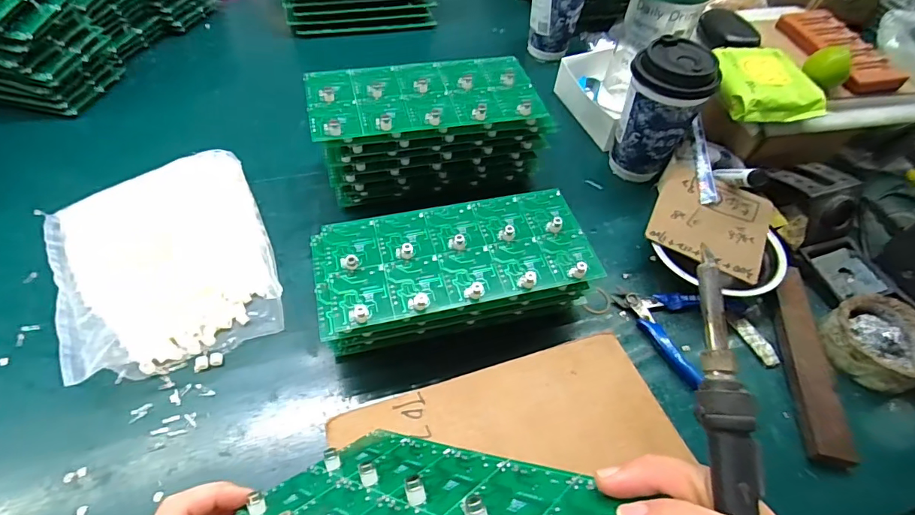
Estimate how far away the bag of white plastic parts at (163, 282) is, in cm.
43.2
